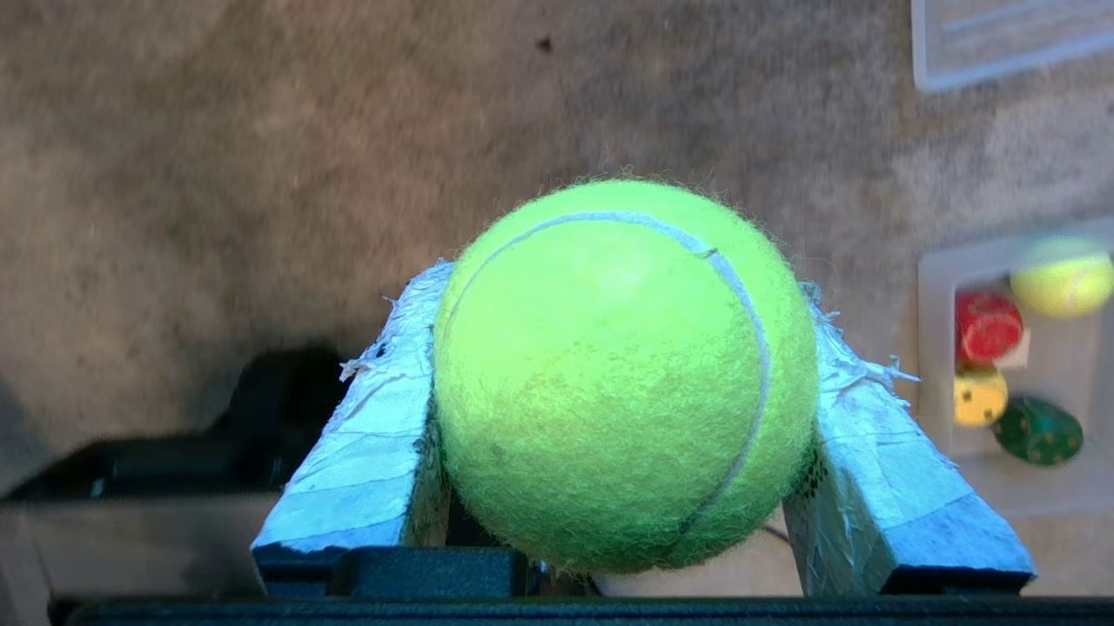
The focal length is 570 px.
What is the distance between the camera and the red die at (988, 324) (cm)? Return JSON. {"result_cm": 48.8}
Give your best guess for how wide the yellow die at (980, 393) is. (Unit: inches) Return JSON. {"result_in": 2.0}
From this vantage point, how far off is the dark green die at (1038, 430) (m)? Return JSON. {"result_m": 0.532}
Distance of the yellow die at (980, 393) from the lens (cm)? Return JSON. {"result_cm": 51.7}
